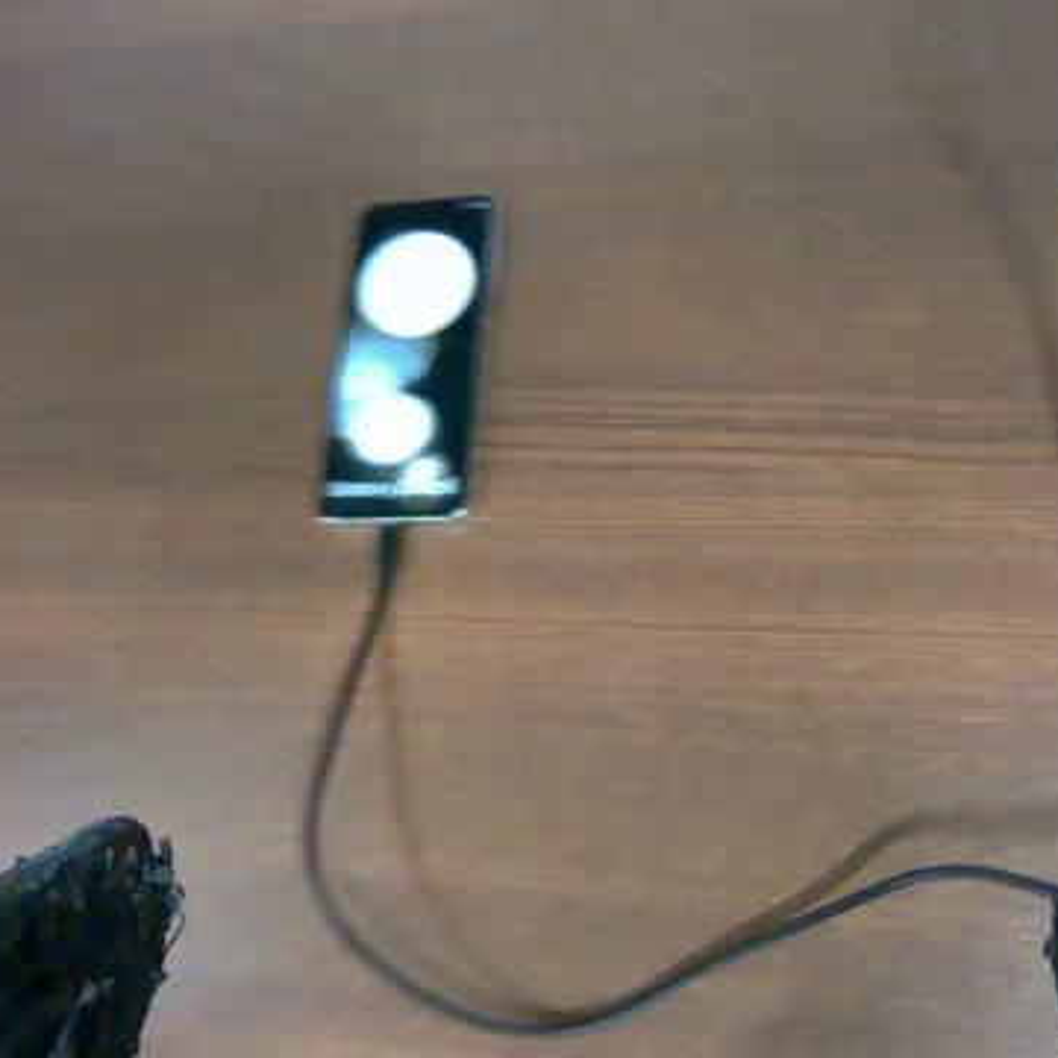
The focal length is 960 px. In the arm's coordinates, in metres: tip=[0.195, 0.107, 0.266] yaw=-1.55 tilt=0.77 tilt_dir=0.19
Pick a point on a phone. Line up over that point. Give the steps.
Phone: at (412, 351)
Going straight down, the gripper lands at: (747, 854)
Offset right in the image ~ -0.146 m
Offset up in the image ~ 0.221 m
Image right, in the arm's axes = (cos(yaw), sin(yaw)) = (cos(-1.55), sin(-1.55)) = (0.021, -1.000)
Image up, in the arm's axes = (-sin(yaw), cos(yaw)) = (1.000, 0.021)
Move = offset right * image right + offset up * image up = -0.146 * (0.021, -1.000) + 0.221 * (1.000, 0.021) = (0.218, 0.151) m
Goal = tip + move = (0.195, 0.107) + (0.218, 0.151) = (0.413, 0.258) m
Length of the move = sqrt(0.218**2 + 0.151**2) = 0.265 m
Lined up before the move (within 0.02 m)? 0.265 >= 0.02, so no
